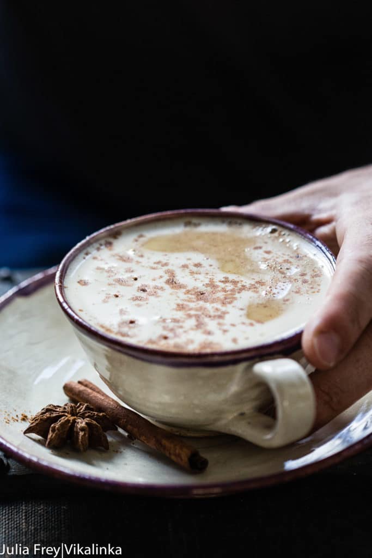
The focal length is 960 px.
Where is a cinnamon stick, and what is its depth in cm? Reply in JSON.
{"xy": [138, 425], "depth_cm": 38.5}
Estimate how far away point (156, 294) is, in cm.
38.7
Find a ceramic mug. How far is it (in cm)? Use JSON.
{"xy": [209, 372], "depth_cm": 33.8}
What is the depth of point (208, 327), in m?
0.359
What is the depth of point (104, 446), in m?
0.377
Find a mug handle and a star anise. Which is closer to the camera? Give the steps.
Mug handle: at (286, 406), depth ≈ 32.7 cm
Star anise: at (71, 426), depth ≈ 37.7 cm
Depths: 32.7 < 37.7
Closer: mug handle
